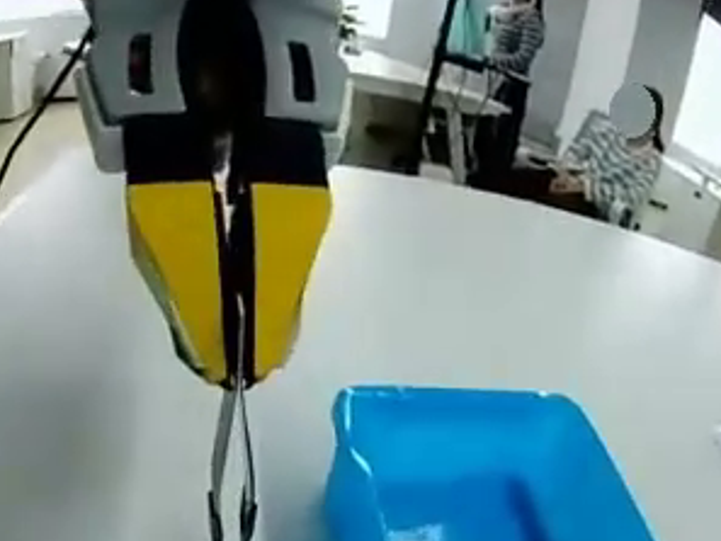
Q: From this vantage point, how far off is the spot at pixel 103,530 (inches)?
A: 6.4 in
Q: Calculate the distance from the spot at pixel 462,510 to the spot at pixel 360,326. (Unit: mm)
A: 147 mm
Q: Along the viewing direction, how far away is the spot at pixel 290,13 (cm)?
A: 15.0 cm
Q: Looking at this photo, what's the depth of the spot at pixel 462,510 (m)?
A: 0.215 m
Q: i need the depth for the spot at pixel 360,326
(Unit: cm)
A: 33.3 cm
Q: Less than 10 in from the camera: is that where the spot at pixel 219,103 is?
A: yes
